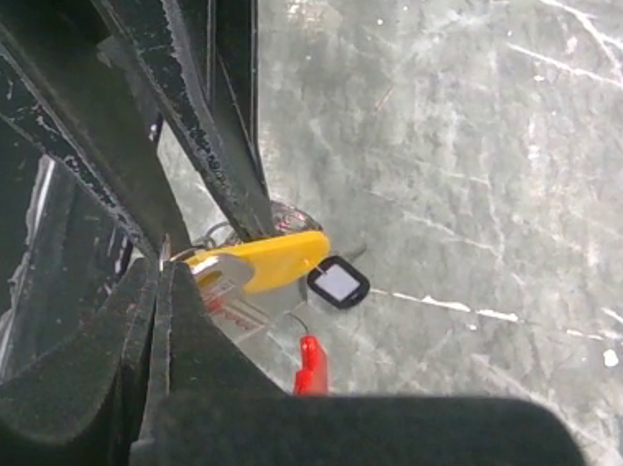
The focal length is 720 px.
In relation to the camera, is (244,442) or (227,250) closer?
(244,442)

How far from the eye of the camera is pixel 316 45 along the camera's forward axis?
418 mm

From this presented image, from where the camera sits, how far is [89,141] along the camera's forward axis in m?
0.156

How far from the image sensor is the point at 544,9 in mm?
397

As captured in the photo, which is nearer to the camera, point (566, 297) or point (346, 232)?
point (566, 297)

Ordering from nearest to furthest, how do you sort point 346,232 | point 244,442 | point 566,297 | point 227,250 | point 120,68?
point 244,442
point 227,250
point 120,68
point 566,297
point 346,232

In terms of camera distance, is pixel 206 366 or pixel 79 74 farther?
pixel 79 74

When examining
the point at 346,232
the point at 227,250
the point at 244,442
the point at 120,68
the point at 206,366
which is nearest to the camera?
the point at 244,442

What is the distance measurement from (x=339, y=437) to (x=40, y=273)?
0.426 m

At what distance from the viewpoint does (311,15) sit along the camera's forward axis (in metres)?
0.421

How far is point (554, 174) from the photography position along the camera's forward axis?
384 millimetres

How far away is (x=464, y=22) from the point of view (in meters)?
0.404

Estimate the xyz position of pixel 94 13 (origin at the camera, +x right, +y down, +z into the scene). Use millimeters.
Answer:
(-56, -57, 177)

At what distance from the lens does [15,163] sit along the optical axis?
17.24 inches

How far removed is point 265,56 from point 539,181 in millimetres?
166

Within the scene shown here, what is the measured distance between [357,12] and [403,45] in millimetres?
34

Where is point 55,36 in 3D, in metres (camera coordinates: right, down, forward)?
(-0.061, -0.047, 0.161)

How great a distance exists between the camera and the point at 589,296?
37.2 cm

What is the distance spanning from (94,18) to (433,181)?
0.248m

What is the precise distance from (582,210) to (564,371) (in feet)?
0.259

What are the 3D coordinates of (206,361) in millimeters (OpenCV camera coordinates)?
(-14, 16, 90)

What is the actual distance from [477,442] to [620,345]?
0.362 m

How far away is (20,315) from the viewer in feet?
1.384
